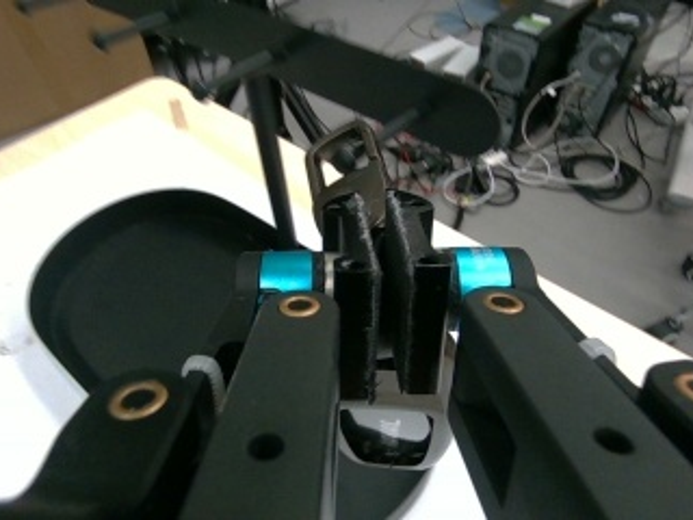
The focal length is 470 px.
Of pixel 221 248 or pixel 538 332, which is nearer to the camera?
pixel 538 332

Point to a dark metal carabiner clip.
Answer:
(349, 163)

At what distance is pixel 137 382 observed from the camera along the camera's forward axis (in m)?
0.060

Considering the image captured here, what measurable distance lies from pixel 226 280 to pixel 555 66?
127.1 centimetres

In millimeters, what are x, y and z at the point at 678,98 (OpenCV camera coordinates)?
(1025, -498, 1469)

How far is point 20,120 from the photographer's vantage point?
1.539m

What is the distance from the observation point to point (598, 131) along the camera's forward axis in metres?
1.412

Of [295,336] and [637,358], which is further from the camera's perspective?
[637,358]

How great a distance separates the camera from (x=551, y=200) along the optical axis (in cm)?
126.2

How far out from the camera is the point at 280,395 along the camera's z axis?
56 mm

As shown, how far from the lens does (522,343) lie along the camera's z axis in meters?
0.066

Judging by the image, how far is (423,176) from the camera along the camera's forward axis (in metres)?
1.357

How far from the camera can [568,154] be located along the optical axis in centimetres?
137.6

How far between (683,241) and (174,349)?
1.250 m

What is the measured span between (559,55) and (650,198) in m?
0.446

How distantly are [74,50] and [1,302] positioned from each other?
1.531 metres

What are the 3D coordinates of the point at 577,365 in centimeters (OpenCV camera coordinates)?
(3.0, 1.4, 6.2)
